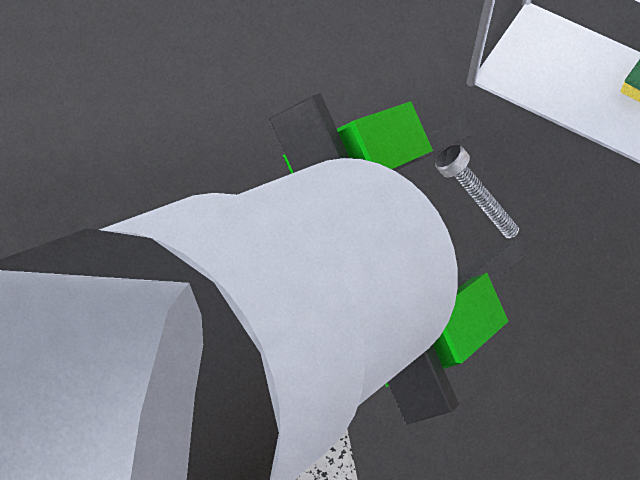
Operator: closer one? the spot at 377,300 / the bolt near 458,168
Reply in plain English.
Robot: Of the spot at 377,300 and the bolt near 458,168, the shallower in depth is the spot at 377,300.
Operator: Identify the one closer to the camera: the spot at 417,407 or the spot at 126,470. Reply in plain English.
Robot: Looking at the spot at 417,407 and the spot at 126,470, the camera sits closer to the spot at 126,470.
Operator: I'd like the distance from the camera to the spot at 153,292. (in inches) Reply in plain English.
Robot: Relative to the camera, the spot at 153,292 sits at a depth of 6.2 in.
